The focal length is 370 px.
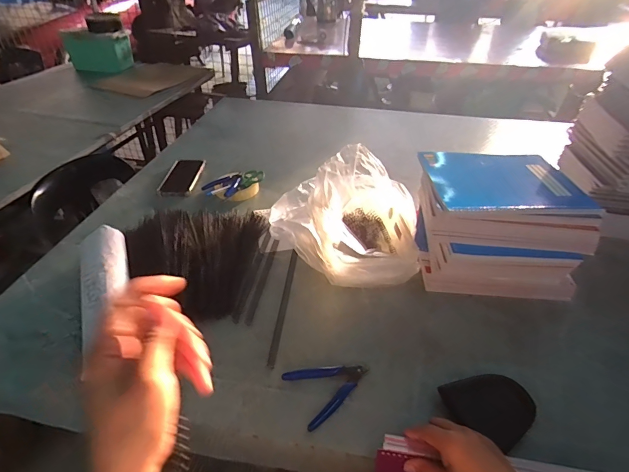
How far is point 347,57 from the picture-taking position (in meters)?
2.063

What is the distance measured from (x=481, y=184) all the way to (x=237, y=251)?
0.487 m

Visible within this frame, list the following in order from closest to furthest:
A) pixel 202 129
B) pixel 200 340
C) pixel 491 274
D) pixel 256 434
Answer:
pixel 200 340 → pixel 256 434 → pixel 491 274 → pixel 202 129

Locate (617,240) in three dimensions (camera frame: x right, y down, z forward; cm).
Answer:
(67.6, 1.0, 81.7)

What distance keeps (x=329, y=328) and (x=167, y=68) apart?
86.42 inches

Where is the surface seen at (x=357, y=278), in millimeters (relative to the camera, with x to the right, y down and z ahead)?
(74, 73, 634)

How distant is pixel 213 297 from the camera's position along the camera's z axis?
2.052ft

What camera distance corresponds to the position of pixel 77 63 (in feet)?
7.370

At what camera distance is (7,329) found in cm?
58.3

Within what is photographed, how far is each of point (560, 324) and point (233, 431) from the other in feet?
1.762

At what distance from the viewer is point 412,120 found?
1203 millimetres

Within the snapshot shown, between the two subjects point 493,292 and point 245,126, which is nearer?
point 493,292

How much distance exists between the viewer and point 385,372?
0.546 meters

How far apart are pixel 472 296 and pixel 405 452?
32.2 centimetres

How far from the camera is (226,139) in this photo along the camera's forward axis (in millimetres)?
1215

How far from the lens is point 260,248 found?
0.752 metres

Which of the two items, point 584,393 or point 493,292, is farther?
point 493,292

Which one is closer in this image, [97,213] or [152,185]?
[97,213]

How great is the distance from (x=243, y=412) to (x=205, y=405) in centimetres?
5.1

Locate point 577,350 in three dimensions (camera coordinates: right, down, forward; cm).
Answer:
(41.8, 18.1, 58.3)

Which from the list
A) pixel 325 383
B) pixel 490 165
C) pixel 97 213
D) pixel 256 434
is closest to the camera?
pixel 256 434

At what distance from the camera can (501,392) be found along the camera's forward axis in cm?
50.7

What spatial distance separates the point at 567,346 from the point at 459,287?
0.599 feet
